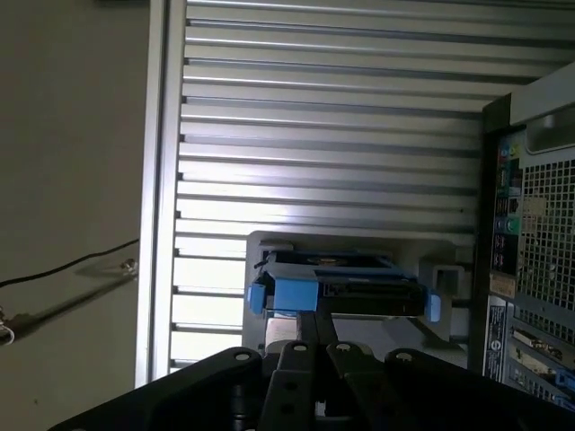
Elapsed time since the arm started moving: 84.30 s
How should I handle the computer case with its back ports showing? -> Make sure it's unplugged, and hold it by its sturdy outer frame rather than by the ports or exposed parts.
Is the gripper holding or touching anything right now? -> The black gripper reaches toward the grey and blue part, but it's hard to tell from this view whether it's touching it.
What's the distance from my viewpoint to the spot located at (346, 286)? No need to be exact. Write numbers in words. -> two hundred twenty-two millimetres
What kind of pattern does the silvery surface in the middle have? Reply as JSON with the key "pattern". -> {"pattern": "parallel ridges or slats"}
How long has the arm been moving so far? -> The arm has been moving for 84.30 s.
